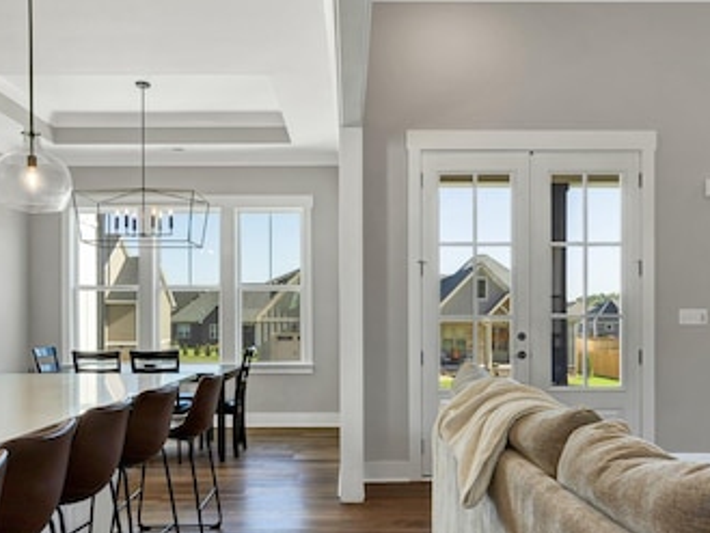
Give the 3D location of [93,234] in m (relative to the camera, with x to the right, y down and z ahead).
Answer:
(-2.93, -0.34, 7.15)

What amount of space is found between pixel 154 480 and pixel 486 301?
2655 mm

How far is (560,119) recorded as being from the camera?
178 inches

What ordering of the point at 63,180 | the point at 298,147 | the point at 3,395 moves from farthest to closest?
the point at 298,147, the point at 63,180, the point at 3,395

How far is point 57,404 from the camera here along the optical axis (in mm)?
2196

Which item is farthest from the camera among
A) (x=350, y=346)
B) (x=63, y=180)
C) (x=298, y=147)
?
(x=298, y=147)

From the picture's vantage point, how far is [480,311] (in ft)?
14.4

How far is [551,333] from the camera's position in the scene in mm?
4397

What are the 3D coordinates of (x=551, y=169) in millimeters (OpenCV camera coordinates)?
(1363, -660, 4487)

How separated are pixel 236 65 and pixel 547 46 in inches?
84.6

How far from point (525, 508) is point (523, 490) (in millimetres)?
54

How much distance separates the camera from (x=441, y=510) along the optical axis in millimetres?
2645

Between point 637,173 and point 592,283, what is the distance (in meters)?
0.82

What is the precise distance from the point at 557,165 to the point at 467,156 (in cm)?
63

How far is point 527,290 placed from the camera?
14.5ft

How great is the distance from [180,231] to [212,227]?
39cm

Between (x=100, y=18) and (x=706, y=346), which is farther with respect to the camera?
(x=706, y=346)

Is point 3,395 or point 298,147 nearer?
point 3,395

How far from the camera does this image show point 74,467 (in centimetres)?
194

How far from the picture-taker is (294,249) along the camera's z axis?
7101 millimetres

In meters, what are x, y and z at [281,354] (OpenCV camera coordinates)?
(-0.82, 1.00, 7.01)

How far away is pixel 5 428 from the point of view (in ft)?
5.63

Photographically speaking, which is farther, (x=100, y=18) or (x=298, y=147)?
(x=298, y=147)
